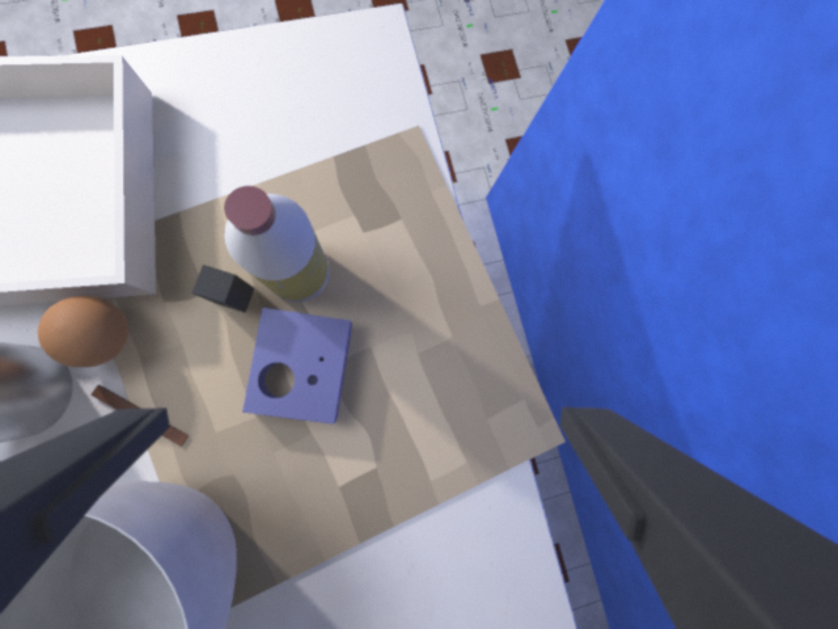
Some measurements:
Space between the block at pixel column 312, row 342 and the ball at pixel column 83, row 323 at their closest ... 118 millimeters
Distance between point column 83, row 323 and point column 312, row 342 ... 194 millimeters
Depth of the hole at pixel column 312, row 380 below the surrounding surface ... 8 millimeters
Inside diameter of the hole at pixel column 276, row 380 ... 35 millimeters
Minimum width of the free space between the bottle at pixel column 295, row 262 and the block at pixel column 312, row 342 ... 14 millimeters
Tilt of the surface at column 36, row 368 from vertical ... 2°
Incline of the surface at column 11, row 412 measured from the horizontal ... 89°
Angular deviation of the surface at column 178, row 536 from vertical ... 4°
